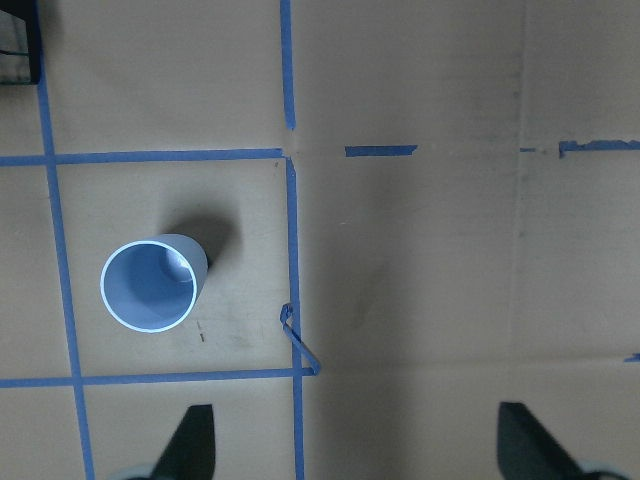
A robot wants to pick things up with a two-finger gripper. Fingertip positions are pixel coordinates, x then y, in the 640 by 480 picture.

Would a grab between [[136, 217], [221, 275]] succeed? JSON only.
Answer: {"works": false, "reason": "off_balance"}

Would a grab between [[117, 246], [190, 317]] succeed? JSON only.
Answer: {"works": true}

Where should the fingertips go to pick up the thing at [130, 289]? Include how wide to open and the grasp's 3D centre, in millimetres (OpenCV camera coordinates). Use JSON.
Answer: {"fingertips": [[123, 240], [194, 314]], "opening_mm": 90, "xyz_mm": [-147, 35, 413]}

